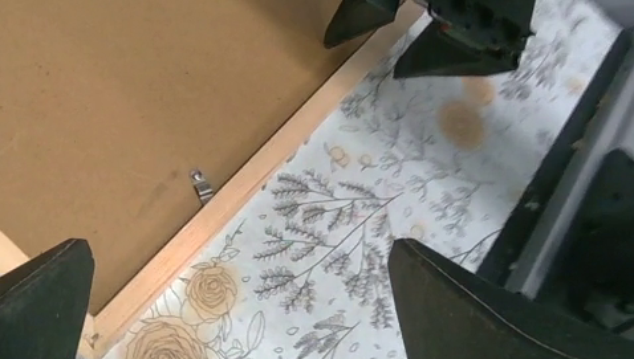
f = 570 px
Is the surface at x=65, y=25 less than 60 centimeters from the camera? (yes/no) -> Yes.
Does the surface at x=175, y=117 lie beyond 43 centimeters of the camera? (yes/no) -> No.
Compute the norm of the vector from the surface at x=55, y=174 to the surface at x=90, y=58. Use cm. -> 7
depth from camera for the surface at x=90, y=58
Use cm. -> 31
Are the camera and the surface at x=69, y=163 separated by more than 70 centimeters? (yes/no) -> No.
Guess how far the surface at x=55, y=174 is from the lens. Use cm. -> 27
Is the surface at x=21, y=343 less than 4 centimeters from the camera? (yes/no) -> No.
